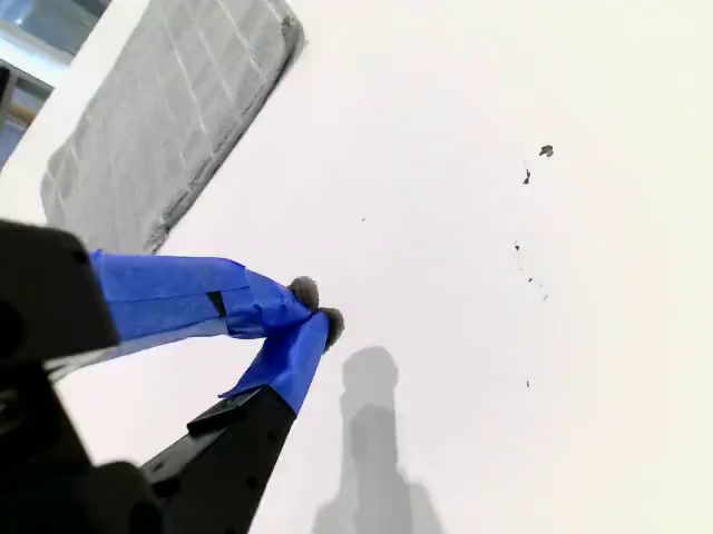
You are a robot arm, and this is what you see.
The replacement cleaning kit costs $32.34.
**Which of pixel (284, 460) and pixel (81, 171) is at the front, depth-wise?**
pixel (284, 460)

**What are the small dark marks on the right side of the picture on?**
The small dark marks are on the white surface.

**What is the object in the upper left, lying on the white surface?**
a folded grey cloth with pale lines

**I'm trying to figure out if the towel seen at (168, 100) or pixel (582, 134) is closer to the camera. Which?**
pixel (582, 134)

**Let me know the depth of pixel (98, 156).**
about 40.6cm

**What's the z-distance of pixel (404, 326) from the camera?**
about 15.4cm

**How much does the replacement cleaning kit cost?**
The replacement cleaning kit costs $32.34.

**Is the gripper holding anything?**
No, its fingertips are together and nothing can be seen between them.

